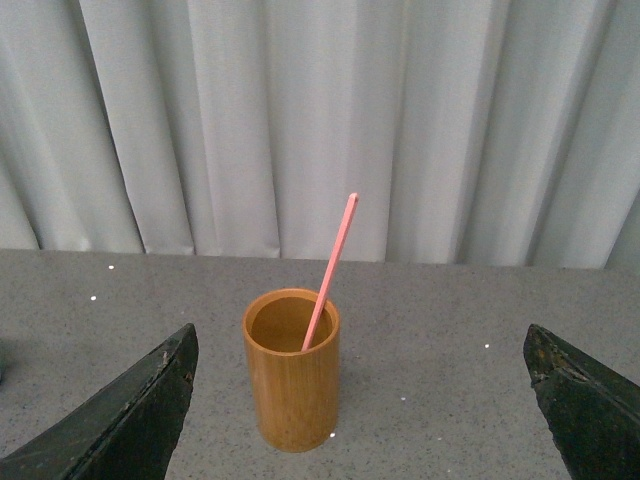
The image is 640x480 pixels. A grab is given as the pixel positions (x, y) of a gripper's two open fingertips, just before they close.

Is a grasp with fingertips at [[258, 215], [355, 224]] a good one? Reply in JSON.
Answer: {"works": false, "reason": "off_balance"}

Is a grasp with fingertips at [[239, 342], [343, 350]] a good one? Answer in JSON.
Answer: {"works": true}

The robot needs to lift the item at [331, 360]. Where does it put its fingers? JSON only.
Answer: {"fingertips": [[241, 315], [345, 327]]}

